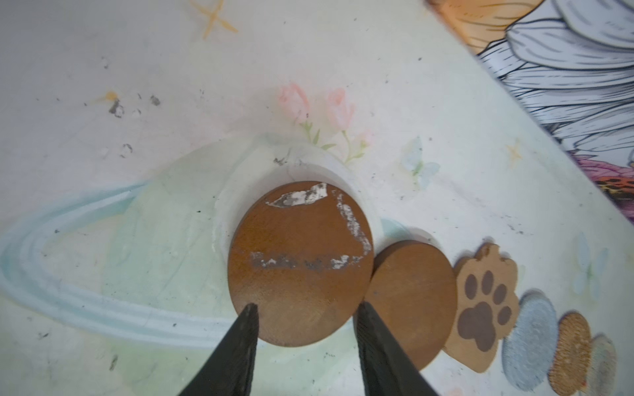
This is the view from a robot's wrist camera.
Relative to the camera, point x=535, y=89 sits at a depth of 10.6 inches.
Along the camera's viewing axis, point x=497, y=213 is 9.9 inches out.
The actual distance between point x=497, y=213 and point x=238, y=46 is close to 11.8 inches.
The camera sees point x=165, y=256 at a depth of 5.4 inches.
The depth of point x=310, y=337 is 6.3 inches.
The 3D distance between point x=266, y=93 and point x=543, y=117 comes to 14.8 inches.
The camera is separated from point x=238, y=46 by 5.9 inches.
